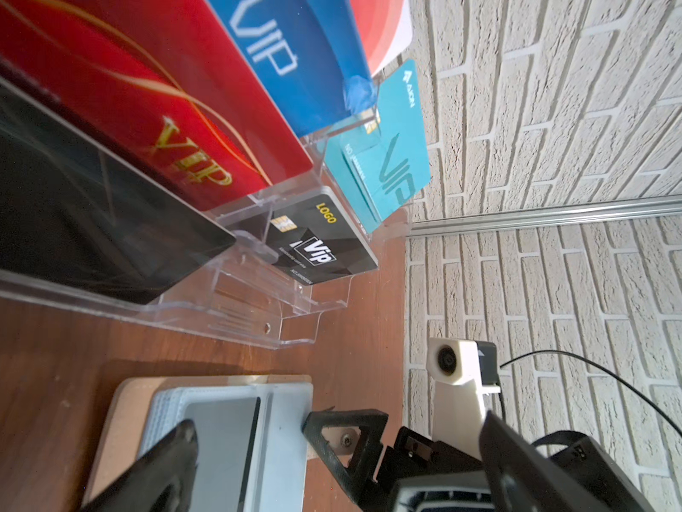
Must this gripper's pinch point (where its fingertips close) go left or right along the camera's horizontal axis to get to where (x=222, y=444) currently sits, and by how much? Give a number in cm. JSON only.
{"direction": "left", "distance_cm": 5.8}

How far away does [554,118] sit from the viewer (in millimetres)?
521

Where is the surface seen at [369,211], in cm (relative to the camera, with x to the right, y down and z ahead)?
(1.8, -2.6, 18.4)

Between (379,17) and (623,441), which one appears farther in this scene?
(623,441)

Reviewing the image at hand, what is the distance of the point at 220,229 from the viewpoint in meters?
0.100

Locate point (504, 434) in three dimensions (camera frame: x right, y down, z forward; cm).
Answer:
(4.6, 4.7, 7.9)

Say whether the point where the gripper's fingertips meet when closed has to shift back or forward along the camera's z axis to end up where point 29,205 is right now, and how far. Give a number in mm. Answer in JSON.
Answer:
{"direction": "back", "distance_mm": 24}

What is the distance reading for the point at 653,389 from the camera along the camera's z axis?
55.8cm

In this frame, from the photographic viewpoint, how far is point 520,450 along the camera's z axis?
73 mm

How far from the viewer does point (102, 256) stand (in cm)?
8.7

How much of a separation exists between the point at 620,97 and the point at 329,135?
0.611 m

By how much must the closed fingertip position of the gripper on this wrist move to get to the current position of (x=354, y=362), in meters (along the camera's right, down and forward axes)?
(0.018, 0.076, 0.277)

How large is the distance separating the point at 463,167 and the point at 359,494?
617 mm

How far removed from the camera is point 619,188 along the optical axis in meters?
0.657

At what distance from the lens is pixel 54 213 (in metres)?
0.072

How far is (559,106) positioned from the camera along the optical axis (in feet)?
1.644

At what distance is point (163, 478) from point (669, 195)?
1.000 m

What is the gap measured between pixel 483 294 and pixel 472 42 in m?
0.528

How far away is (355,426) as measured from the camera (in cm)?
22.9

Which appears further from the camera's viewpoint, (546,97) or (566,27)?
(546,97)

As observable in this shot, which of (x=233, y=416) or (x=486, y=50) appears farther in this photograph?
(x=486, y=50)

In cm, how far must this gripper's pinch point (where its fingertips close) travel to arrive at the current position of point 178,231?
8.0

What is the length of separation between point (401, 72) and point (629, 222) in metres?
0.866

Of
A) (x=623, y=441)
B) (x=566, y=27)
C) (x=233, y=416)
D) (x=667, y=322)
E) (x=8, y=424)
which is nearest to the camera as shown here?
(x=8, y=424)

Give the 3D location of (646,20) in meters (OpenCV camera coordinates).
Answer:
(0.396, -0.285, 0.385)

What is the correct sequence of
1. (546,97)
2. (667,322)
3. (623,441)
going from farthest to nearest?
(667,322) → (623,441) → (546,97)

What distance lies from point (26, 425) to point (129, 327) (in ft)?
0.126
